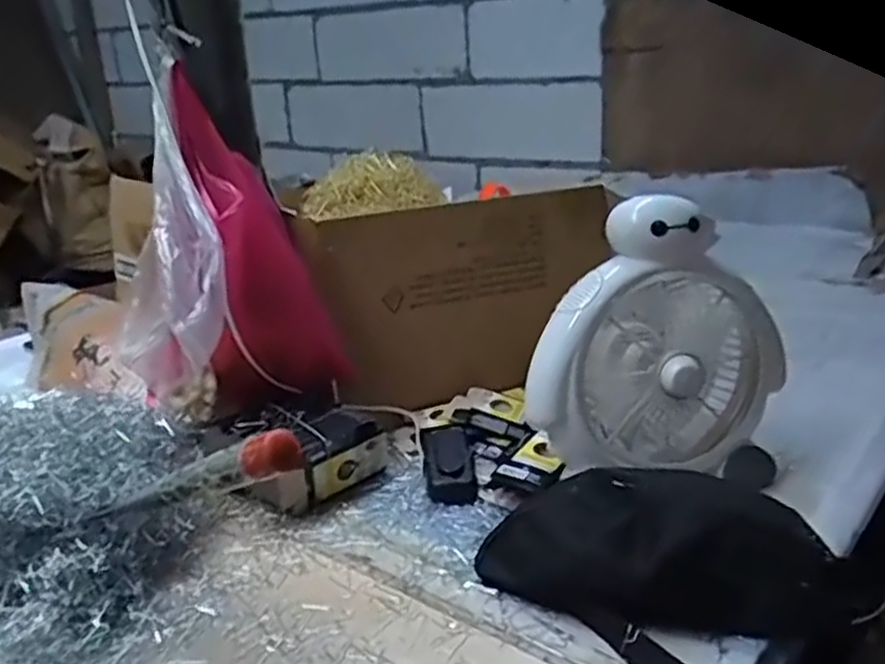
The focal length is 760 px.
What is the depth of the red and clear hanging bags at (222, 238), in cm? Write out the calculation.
Edge pixels: (164, 61), (316, 390)
True size ≈ 35.8 cm
Size in pixels = √((316 − 164)² + (390 − 61)²) = 362 px
Distance from the camera = focal length × true size / size in pixels = 760 × 35.8 / 362 = 75.2 cm
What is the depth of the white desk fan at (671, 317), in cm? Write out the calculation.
Edge pixels: (658, 194), (658, 468)
True size ≈ 26.1 cm
Size in pixels = 468 − 194 = 274 px
Distance from the camera = focal length × true size / size in pixels = 760 × 26.1 / 274 = 72.4 cm
